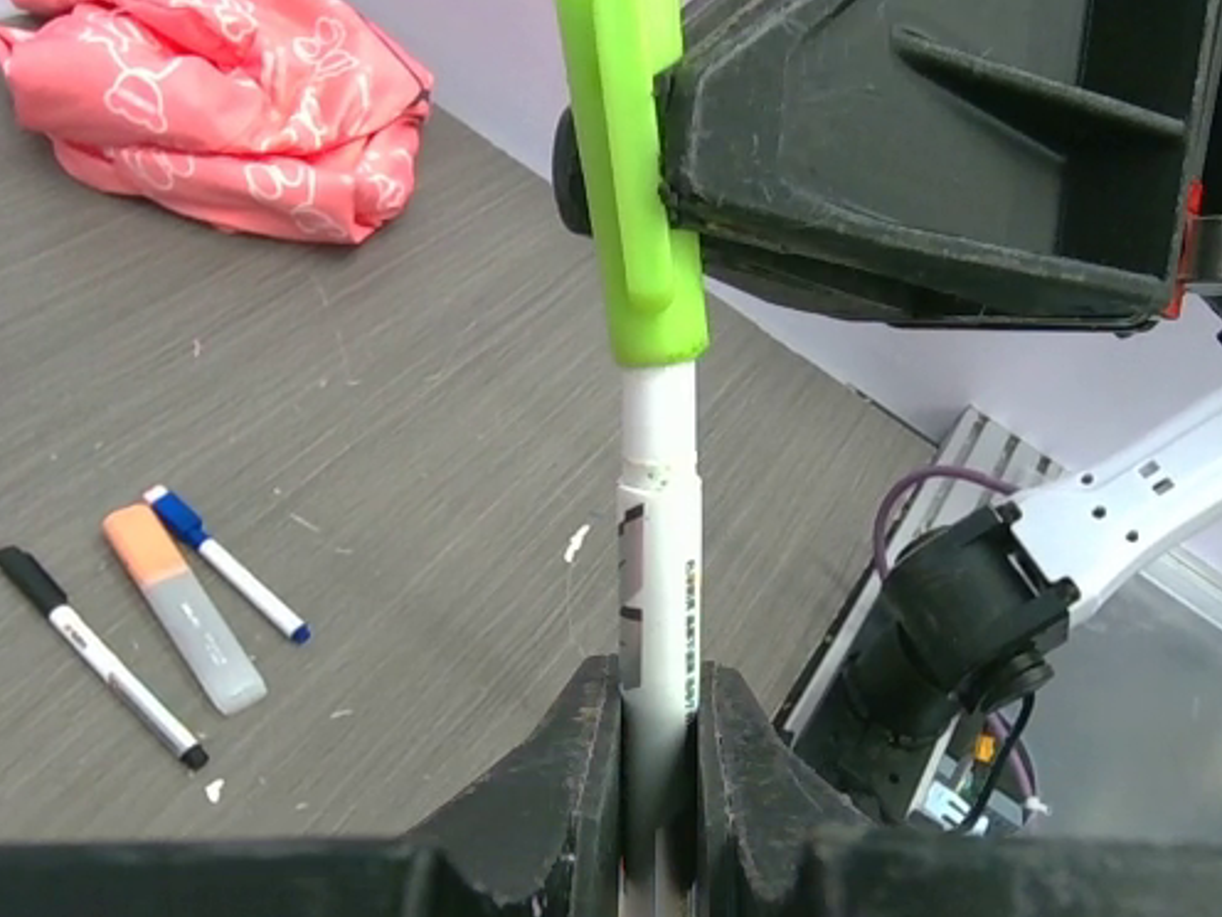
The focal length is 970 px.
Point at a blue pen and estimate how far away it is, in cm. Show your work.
Position in the image: (176, 513)
Edge pixels: (151, 489), (304, 642)
Size in the image = sqrt((304 - 151)^2 + (642 - 489)^2) = 216 px
Physical size: about 11.1 cm
Distance from the camera = focal length * physical size / size in the image = 970 * 11.1 / 216 = 49.8 cm
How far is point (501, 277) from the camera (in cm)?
68.0
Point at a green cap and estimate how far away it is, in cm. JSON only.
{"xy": [619, 20], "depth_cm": 9.0}
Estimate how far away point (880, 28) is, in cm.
10.4
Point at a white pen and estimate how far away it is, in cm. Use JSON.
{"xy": [16, 563], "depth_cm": 43.7}
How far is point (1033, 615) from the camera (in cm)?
44.0
